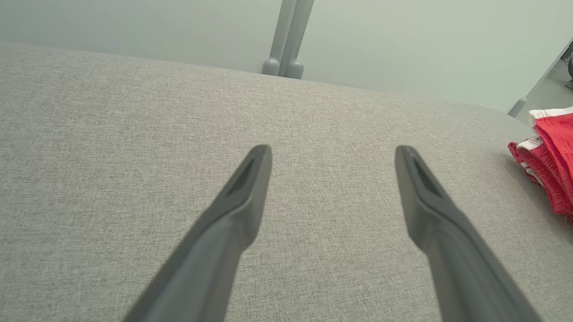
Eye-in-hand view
- What's the depth of point [222, 153] in this frame (inches)?
- Around 10.4 in.
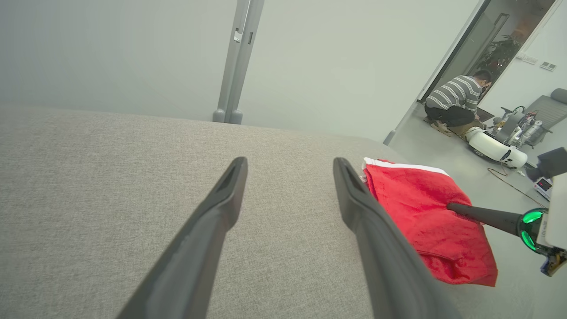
- What's the depth of point [206, 214] in this frame (inches)?
- Around 3.0 in.
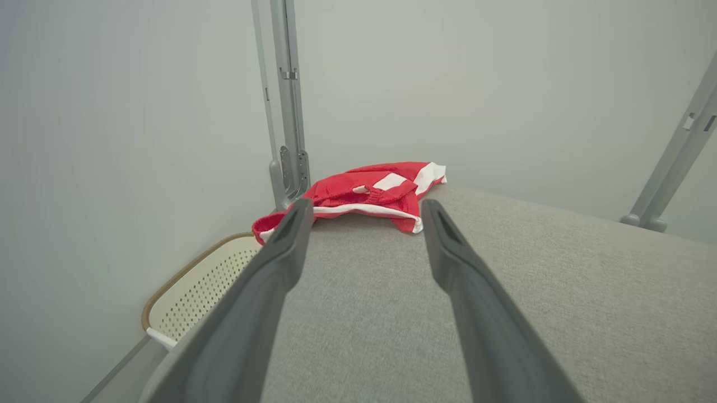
- What's the depth of point [600, 356] in this frame (inches)?
- Around 8.4 in.
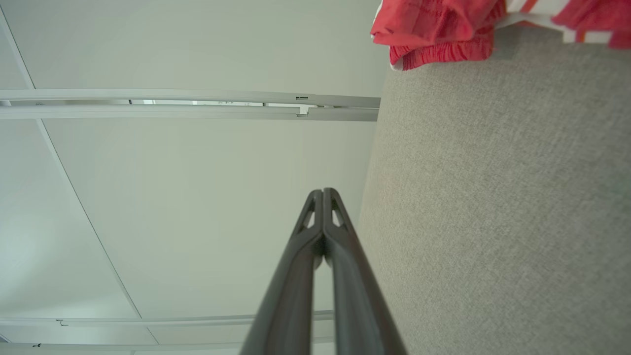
- What's the depth of point [409, 34] in this frame (inches)?
- Around 4.8 in.
